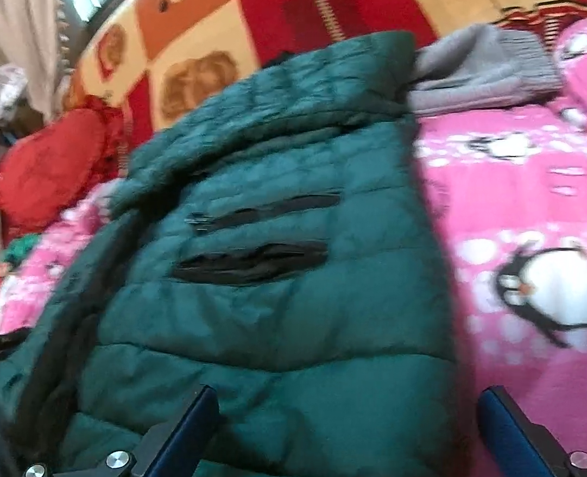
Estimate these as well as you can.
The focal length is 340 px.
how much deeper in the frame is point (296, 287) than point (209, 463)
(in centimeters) approx. 4.5 centimeters
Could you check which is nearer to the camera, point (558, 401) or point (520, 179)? point (558, 401)
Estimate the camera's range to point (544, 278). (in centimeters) approx. 11.2 centimeters
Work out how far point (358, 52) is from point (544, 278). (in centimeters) approx. 31.0 centimeters
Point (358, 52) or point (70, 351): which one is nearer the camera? point (70, 351)
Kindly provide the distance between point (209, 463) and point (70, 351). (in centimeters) approx. 16.7 centimeters
